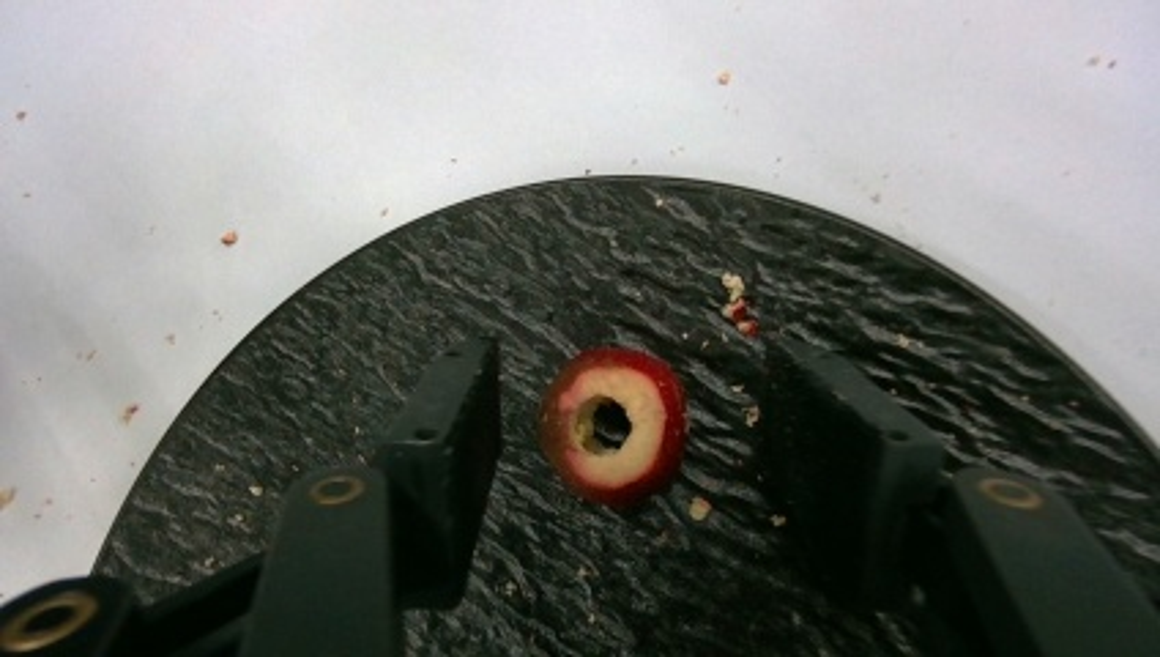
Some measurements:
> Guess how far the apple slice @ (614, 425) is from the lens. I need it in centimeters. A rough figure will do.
11
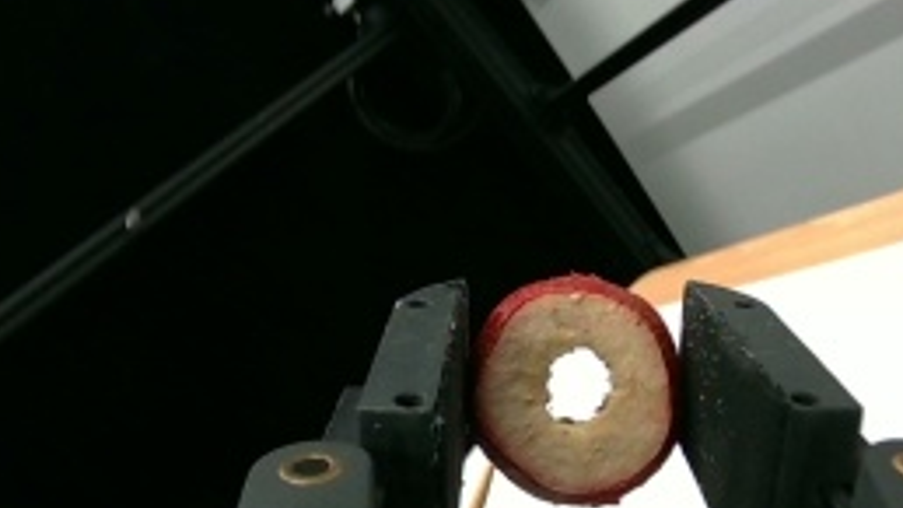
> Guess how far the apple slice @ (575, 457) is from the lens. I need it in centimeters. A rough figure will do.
10
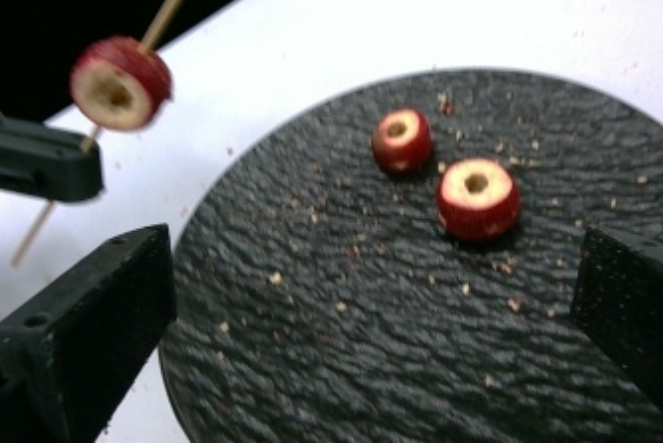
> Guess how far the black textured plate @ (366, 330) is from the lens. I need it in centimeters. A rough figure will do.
16
